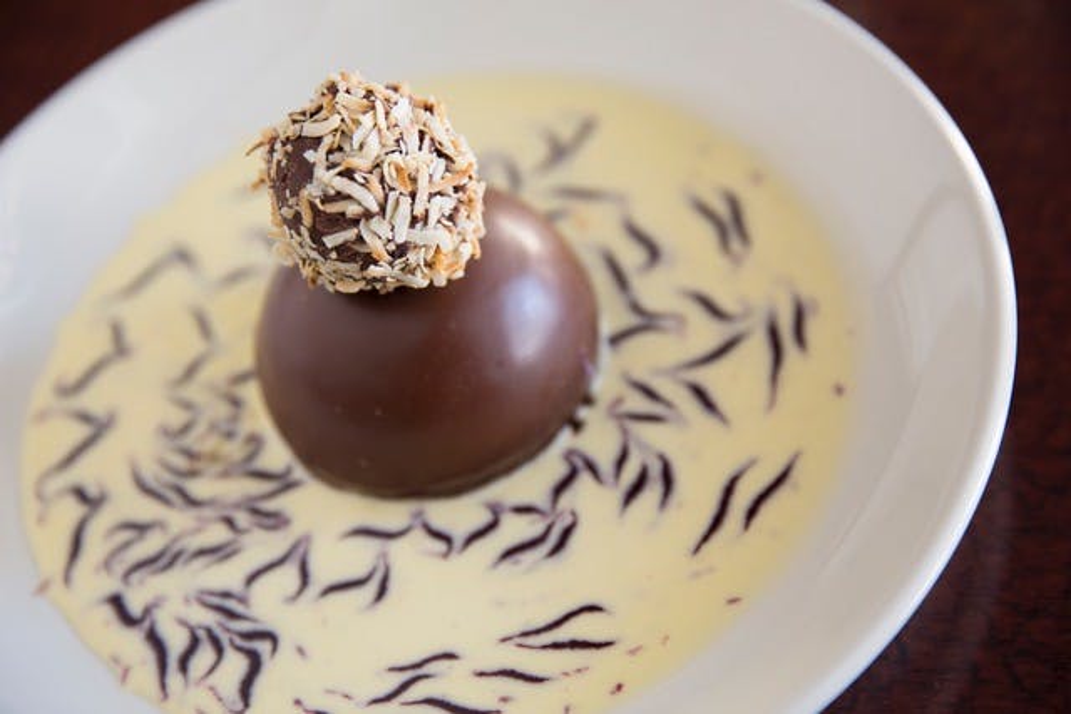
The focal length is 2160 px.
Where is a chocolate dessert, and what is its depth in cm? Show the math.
Pixel: (410, 301)
Opposite edges: (333, 77), (477, 482)
Size in pixels = sqrt((477 - 333)**2 + (482 - 77)**2) = 430 px
True size ~ 9.0 cm
Distance from the camera = focal length * true size / size in pixels = 2160 * 9.0 / 430 = 45.2 cm
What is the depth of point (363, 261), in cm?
42.9
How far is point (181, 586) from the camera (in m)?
0.455
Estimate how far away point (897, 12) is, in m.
0.554
